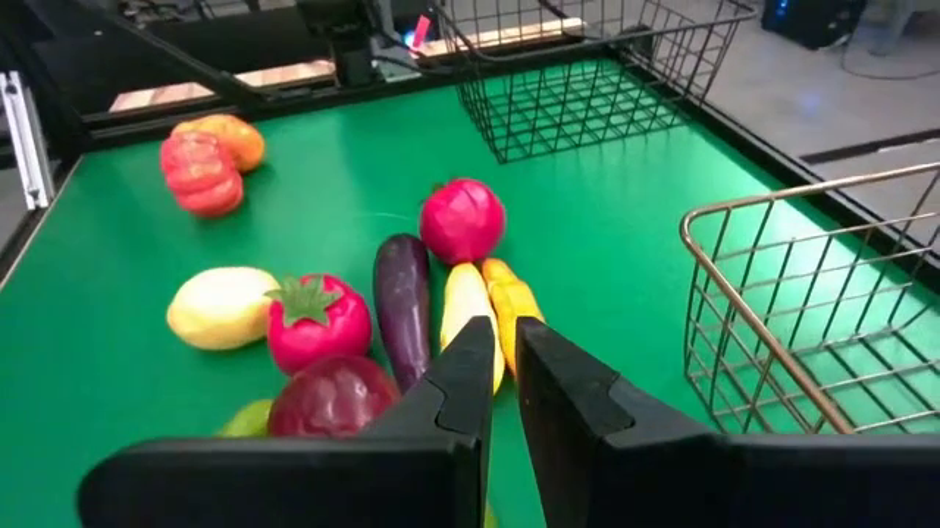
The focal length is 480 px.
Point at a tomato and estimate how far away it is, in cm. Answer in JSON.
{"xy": [461, 226], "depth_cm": 35.9}
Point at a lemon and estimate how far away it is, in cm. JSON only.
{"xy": [216, 313], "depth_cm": 31.9}
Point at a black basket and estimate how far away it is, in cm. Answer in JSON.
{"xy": [648, 63], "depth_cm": 63.6}
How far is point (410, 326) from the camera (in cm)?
31.7
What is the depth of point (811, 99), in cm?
238.1
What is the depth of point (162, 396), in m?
0.325
